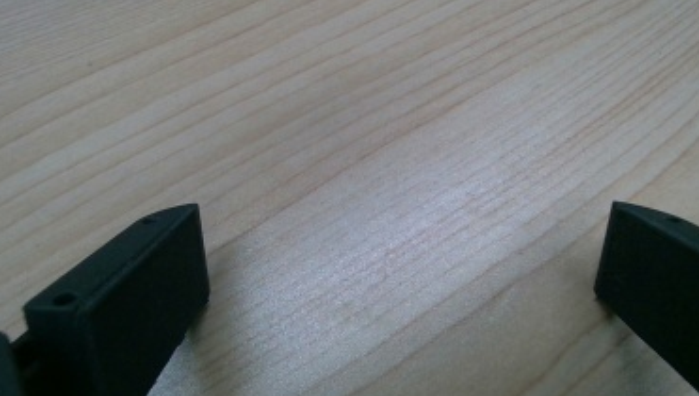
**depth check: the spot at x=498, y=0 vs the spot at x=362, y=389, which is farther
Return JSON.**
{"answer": "spot at x=498, y=0"}

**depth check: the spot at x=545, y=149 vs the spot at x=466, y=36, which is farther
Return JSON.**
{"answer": "spot at x=466, y=36"}

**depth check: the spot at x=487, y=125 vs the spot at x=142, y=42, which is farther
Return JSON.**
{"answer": "spot at x=142, y=42"}

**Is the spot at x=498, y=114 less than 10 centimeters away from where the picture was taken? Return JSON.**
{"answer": false}

